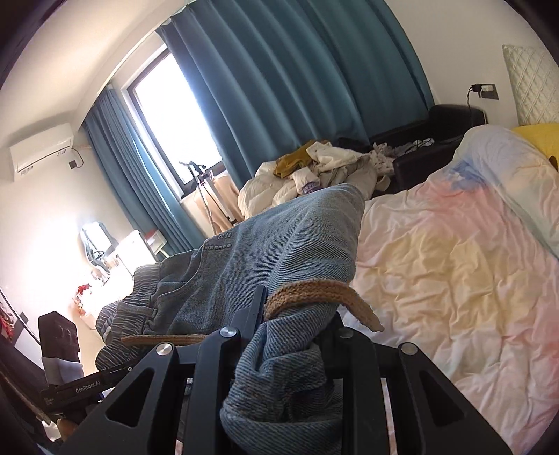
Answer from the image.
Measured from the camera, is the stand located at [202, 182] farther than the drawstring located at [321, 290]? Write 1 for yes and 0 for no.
1
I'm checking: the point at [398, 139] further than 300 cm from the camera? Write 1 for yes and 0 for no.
0
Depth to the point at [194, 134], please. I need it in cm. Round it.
165 cm
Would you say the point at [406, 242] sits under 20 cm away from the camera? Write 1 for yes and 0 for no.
0
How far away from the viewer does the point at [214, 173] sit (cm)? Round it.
175 cm
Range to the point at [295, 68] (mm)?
1169 mm
